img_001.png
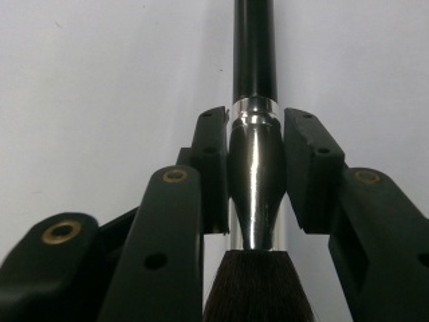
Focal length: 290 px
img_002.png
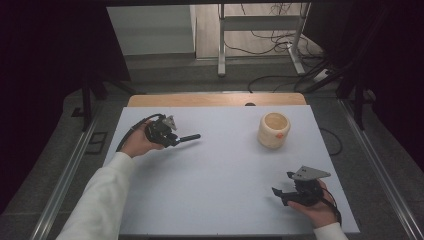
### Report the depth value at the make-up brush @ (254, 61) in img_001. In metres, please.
0.109

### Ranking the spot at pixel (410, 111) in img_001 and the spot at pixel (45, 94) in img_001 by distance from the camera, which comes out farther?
spot at pixel (45, 94) in img_001

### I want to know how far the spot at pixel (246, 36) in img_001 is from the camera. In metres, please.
0.116

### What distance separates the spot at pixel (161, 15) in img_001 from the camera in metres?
0.169

